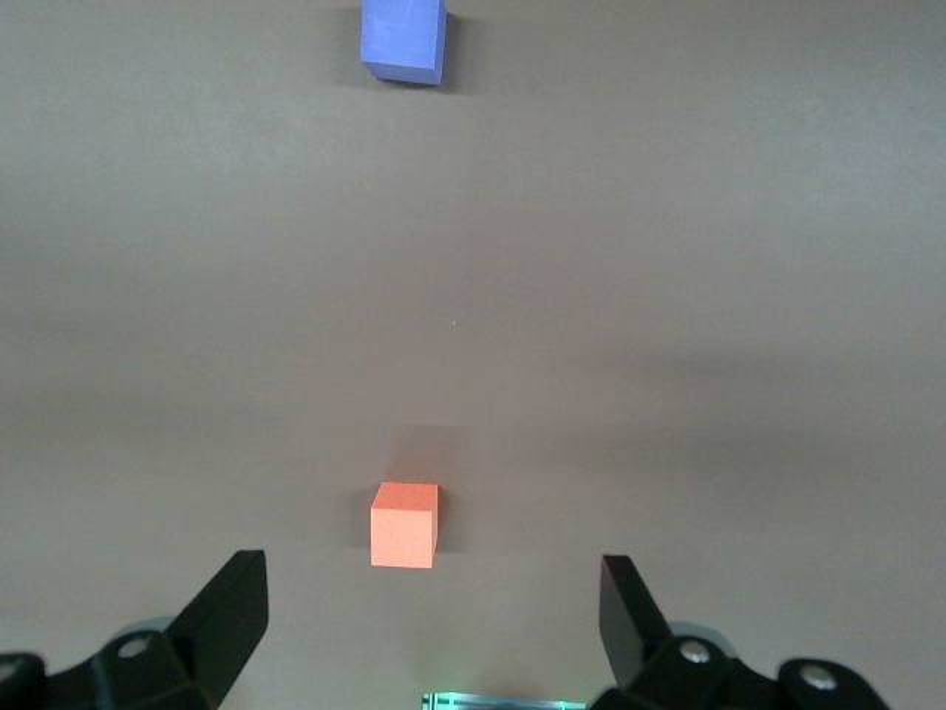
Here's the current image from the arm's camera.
**Measure the blue block near (402,30) to the orange block near (405,506), straight line. Round it. Tell me briefly.**
Looks like 17 inches.

**How far is the orange block near (405,506) from where the picture was taken? Round it. Tell me briefly.**
Approximately 22 inches.

